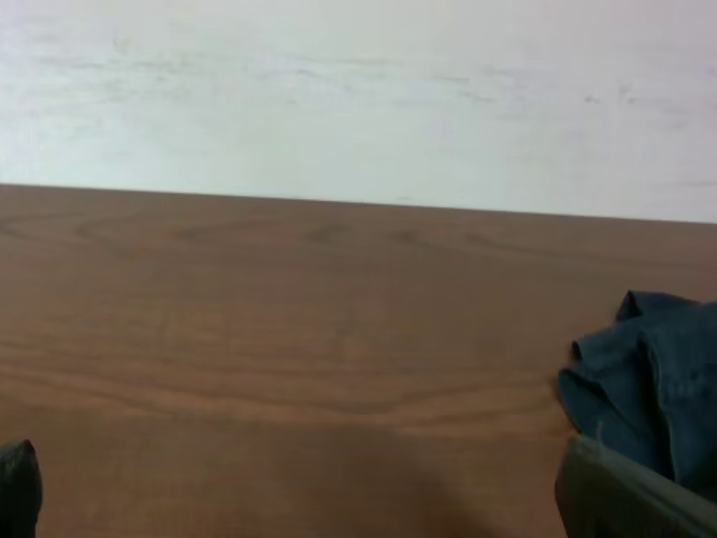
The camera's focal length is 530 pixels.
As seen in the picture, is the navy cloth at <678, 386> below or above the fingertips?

above

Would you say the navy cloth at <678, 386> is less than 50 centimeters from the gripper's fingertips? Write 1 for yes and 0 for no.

1

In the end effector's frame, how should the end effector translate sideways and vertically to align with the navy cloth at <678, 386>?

21.1 centimeters right; 9.7 centimeters down

